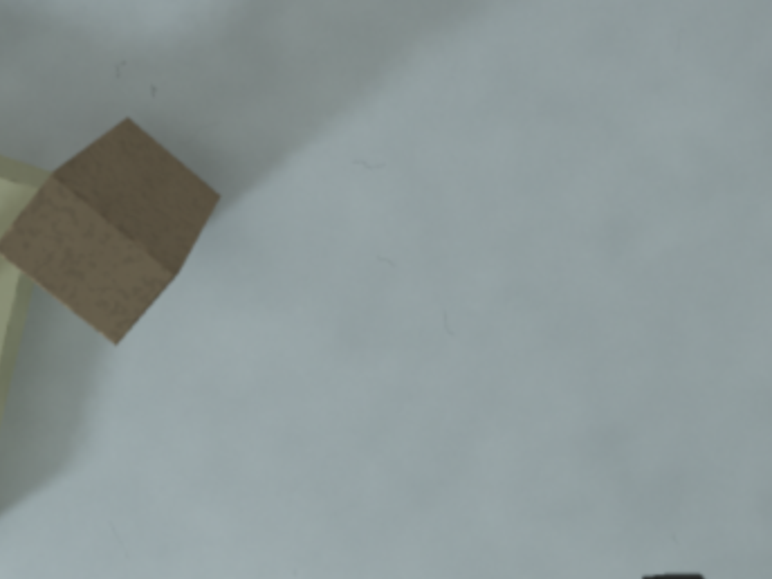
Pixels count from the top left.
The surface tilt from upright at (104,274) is 90°.
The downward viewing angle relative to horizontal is 72°.
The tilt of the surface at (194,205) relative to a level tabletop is 90°.
